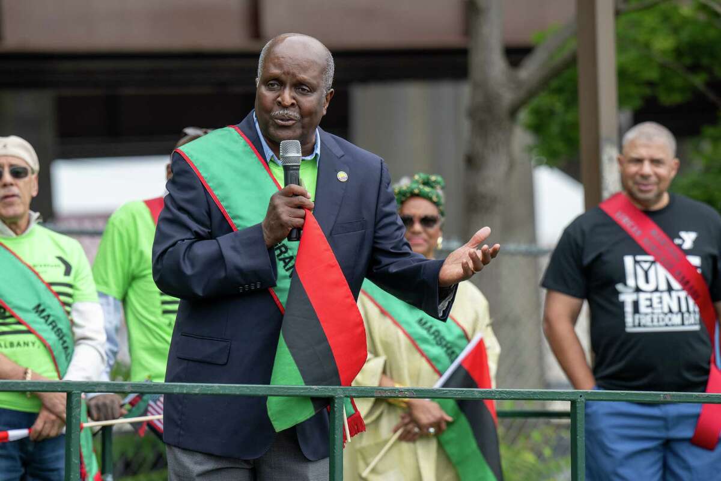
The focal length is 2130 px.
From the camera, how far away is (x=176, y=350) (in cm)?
622

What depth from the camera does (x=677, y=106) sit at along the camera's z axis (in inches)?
1100

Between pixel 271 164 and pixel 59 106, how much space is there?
28.3 metres

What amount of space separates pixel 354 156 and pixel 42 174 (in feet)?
61.8

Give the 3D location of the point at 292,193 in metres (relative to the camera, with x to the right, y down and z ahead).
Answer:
(-0.18, -0.13, 5.81)

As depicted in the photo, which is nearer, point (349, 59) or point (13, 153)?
point (13, 153)

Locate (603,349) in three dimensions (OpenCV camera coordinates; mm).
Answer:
(1114, 500, 9760)

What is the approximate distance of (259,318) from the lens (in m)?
6.17

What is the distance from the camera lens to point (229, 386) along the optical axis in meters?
5.80

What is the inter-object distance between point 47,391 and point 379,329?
14.0 ft

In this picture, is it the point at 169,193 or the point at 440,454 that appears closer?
the point at 169,193

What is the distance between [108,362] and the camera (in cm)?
970

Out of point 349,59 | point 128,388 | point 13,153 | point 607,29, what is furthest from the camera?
point 349,59

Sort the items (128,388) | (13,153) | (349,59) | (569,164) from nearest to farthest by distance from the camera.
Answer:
(128,388), (13,153), (349,59), (569,164)

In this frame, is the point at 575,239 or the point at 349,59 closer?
the point at 575,239

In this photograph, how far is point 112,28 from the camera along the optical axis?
69.6 feet

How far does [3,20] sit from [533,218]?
621cm

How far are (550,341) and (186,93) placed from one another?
24458 mm

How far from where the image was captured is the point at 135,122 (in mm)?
35464

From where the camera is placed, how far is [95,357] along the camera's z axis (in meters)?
9.04

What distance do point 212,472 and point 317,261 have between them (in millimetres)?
679

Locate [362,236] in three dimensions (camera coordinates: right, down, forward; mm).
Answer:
(5, -12, 6472)

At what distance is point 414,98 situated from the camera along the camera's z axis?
82.5 ft
